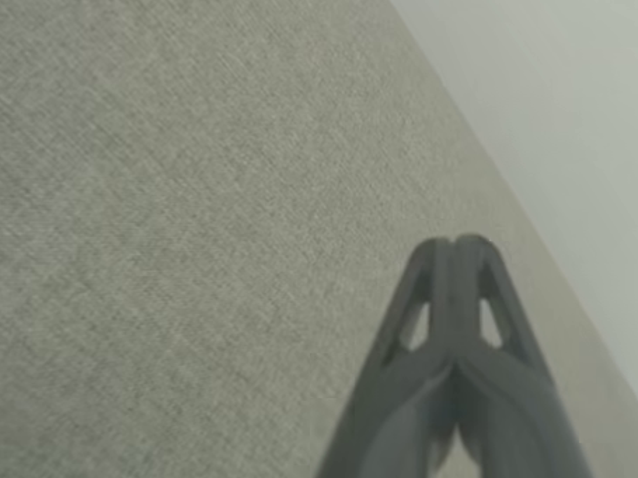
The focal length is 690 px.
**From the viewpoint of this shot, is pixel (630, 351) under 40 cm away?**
no

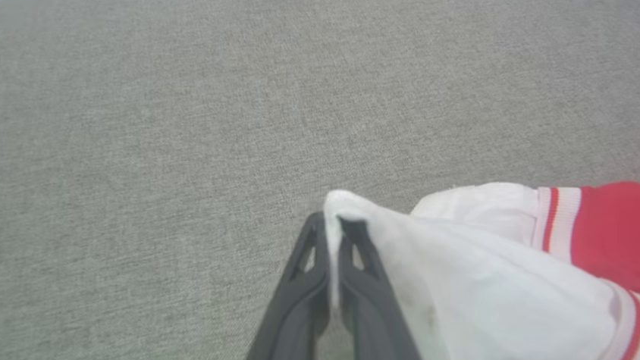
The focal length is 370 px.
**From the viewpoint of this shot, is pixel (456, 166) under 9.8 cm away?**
no

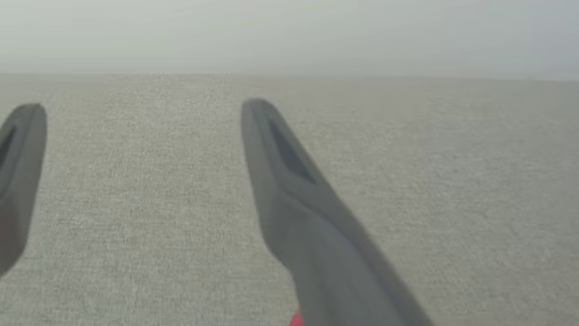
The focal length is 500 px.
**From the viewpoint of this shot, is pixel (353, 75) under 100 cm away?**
yes

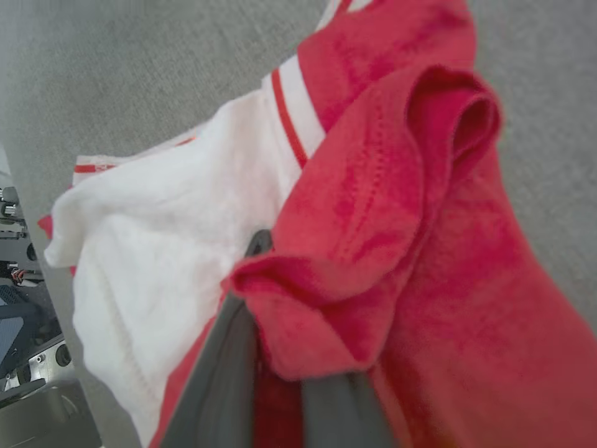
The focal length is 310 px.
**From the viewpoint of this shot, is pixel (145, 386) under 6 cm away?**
no

